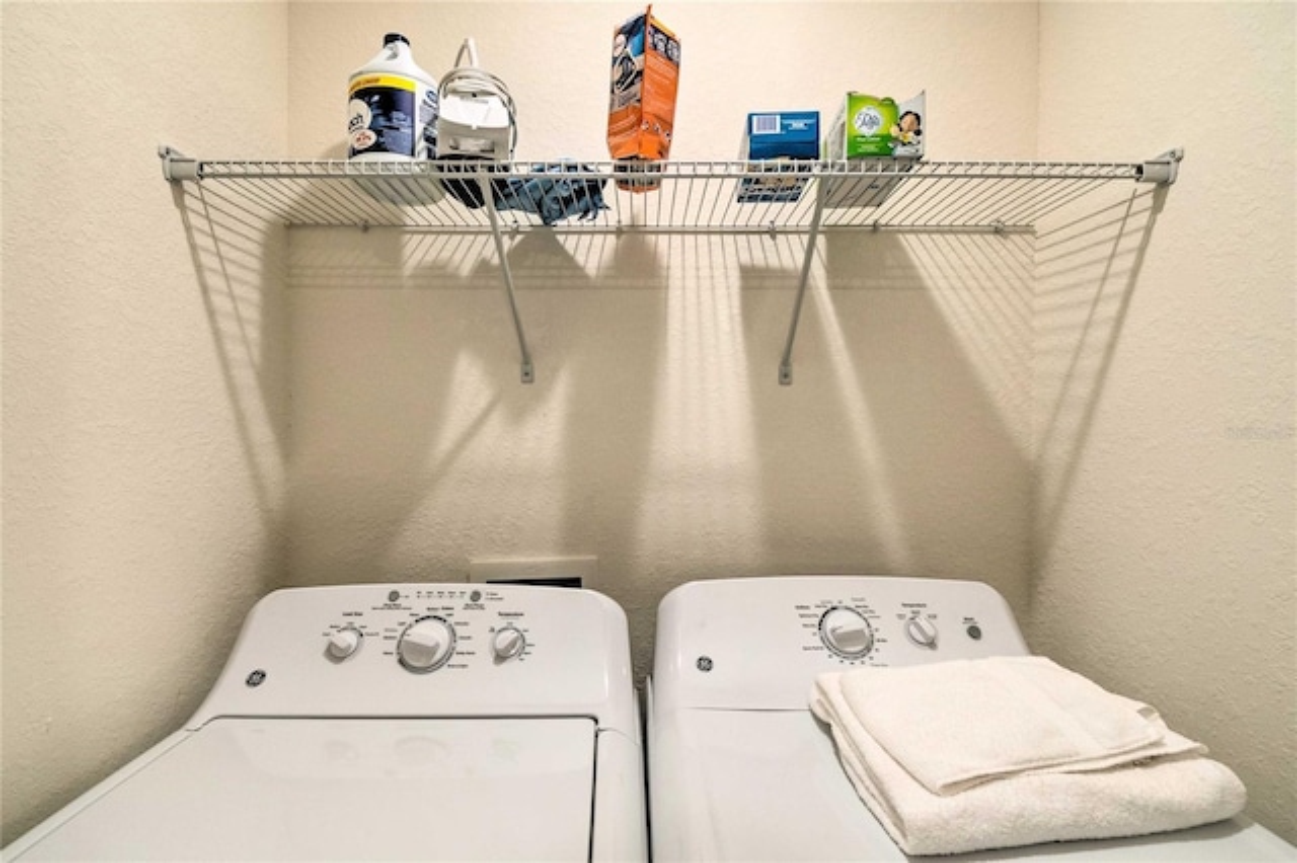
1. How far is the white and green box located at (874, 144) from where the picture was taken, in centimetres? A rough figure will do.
96cm
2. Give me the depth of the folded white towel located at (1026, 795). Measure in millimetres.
682mm
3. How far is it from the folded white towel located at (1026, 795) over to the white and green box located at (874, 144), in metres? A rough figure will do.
0.91m
